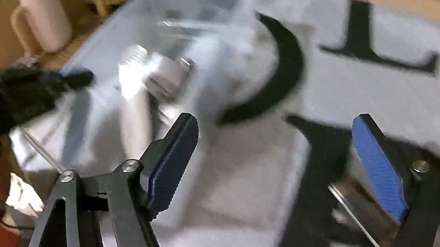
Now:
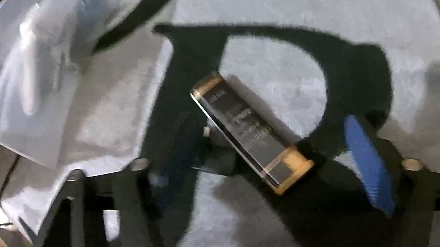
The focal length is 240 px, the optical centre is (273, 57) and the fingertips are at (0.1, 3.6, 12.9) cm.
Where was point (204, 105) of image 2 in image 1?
[346, 203]
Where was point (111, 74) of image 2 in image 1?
[244, 153]
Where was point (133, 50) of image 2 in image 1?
[266, 135]
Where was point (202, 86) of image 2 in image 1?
[343, 186]
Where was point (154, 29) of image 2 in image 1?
[286, 118]
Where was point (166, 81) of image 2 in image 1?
[307, 175]
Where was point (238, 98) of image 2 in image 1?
[370, 199]
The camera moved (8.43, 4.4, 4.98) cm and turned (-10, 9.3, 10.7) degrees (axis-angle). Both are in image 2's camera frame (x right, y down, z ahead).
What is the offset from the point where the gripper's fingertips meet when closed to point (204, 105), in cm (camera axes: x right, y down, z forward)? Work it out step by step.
Same point in image 1: (346, 203)
Lens distortion: too large to triangulate
Depth by eye ~ 13.4 cm
Right of the camera ~ -4.1 cm
Down from the camera ~ 2.8 cm
Offset = (right, down, depth) - fingertips = (-4.1, 2.8, 13.4) - (0.1, 3.6, 12.9) = (-4.2, -0.8, 0.5) cm
Between the fingers? maybe
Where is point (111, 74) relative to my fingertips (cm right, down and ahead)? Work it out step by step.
Same point in image 1: (244, 153)
Lens distortion: too large to triangulate
Depth by eye ~ 16.2 cm
Right of the camera ~ -13.2 cm
Down from the camera ~ 1.4 cm
Offset = (right, down, depth) - fingertips = (-13.2, 1.4, 16.2) - (0.1, 3.6, 12.9) = (-13.3, -2.2, 3.3) cm
Between the fingers? no
